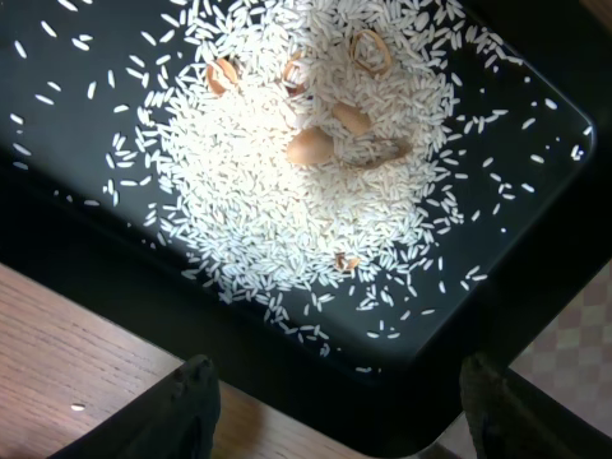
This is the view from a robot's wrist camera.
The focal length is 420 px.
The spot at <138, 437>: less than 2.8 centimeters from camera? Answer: No
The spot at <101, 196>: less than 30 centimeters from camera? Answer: Yes
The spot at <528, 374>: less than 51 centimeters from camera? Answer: Yes
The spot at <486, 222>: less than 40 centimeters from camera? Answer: Yes
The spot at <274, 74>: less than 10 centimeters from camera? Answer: No
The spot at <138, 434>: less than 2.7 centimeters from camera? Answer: No
